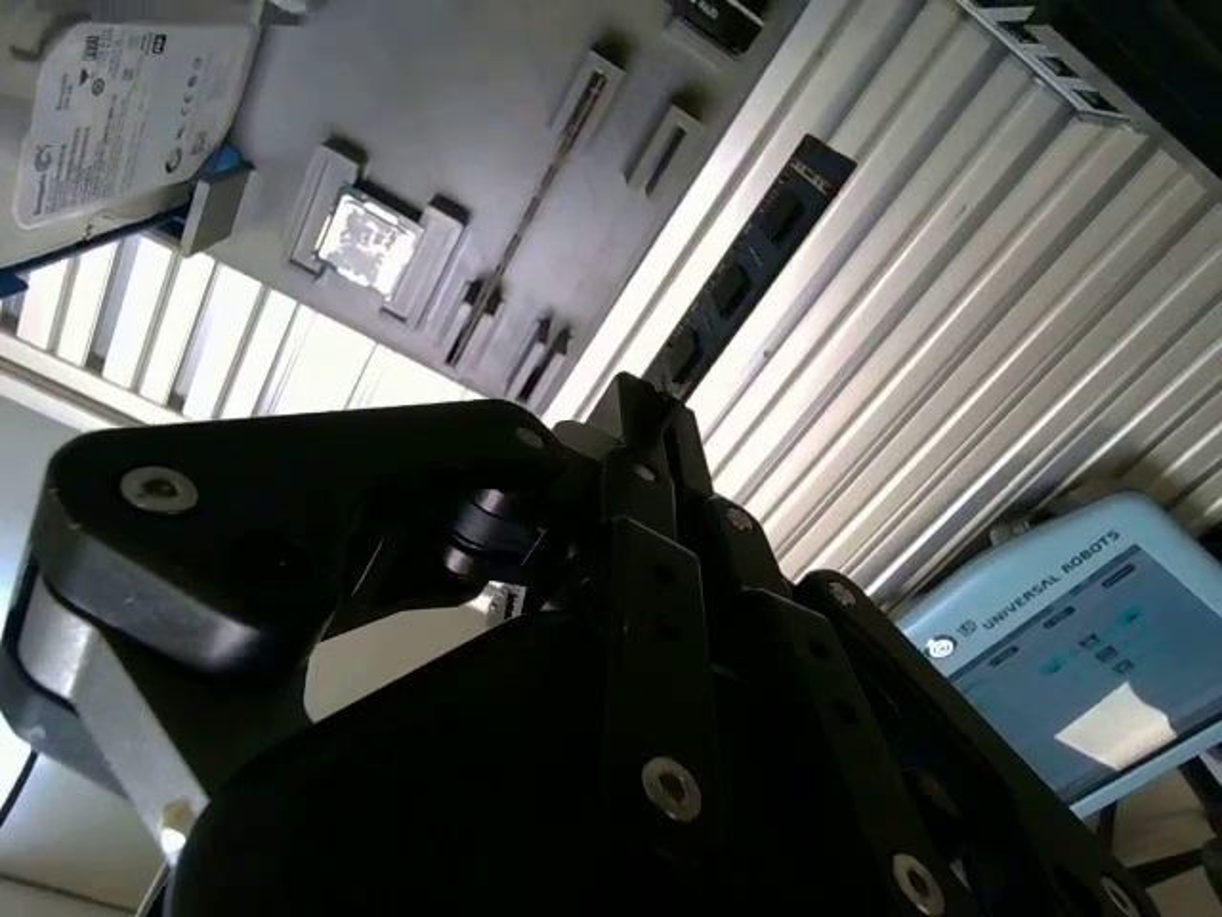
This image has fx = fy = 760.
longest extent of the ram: 5.4 centimeters
